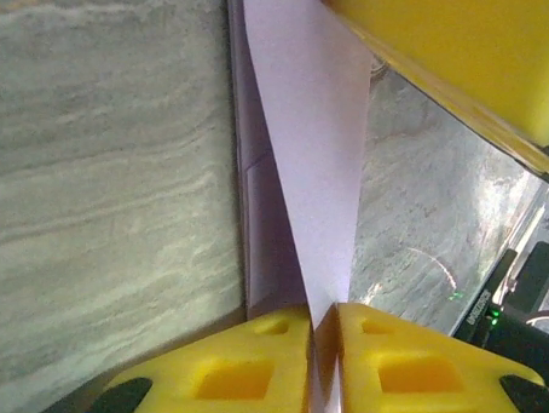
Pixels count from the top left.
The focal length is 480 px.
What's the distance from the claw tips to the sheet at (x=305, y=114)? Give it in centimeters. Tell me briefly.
From the fingertips, the distance to the sheet at (x=305, y=114) comes to 4.3 centimetres.
